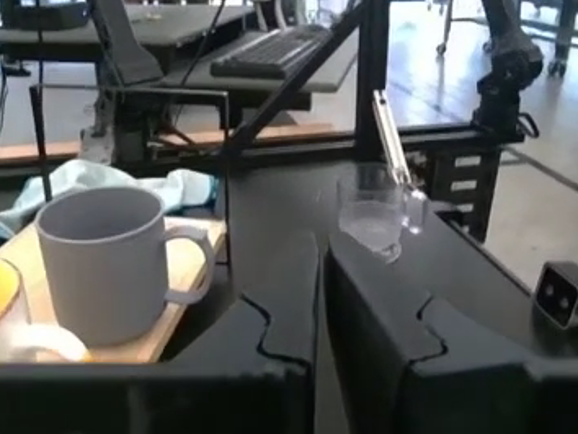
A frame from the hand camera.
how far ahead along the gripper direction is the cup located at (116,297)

20.0 cm.

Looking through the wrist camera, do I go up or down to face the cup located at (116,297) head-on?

Down.

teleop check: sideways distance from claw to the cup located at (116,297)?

Left by 11.3 cm.

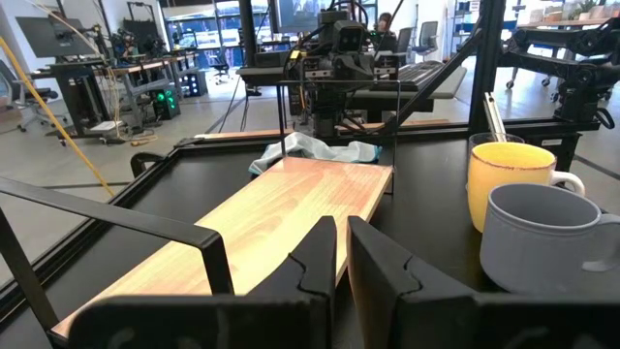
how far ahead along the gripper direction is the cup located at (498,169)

23.4 cm.

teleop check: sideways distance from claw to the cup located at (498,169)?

Right by 19.6 cm.

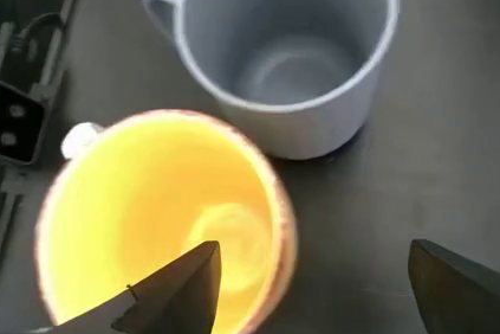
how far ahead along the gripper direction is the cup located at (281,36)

15.6 cm.

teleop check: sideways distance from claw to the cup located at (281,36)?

Left by 0.8 cm.

